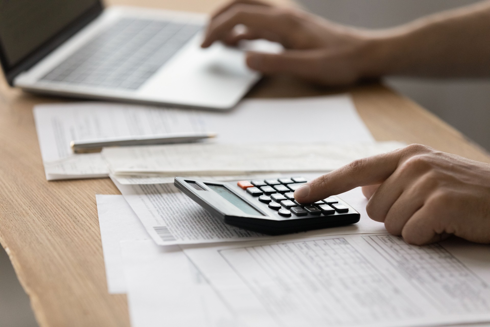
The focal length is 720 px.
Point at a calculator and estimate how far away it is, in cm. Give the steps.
Pixel: (266, 205)
Endpoints: (175, 186), (359, 218)
Apparent size = √((359 - 175)² + (218 - 186)²) = 187 px
True size ≈ 14.3 cm
Depth = focal length × true size / apparent size = 720 × 14.3 / 187 = 55.1 cm
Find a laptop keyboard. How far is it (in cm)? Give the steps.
Pixel: (123, 53)
Endpoints: (41, 80), (201, 27)
Apparent size = √((201 - 41)² + (80 - 27)²) = 169 px
True size ≈ 19.6 cm
Depth = focal length × true size / apparent size = 720 × 19.6 / 169 = 83.5 cm
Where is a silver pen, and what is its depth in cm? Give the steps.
Pixel: (135, 141)
Endpoints: (69, 145), (215, 135)
Apparent size = √((215 - 69)² + (145 - 135)²) = 146 px
True size ≈ 13.3 cm
Depth = focal length × true size / apparent size = 720 × 13.3 / 146 = 65.6 cm
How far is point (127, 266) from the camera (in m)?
0.504
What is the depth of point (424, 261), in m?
0.519
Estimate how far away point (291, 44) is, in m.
0.859
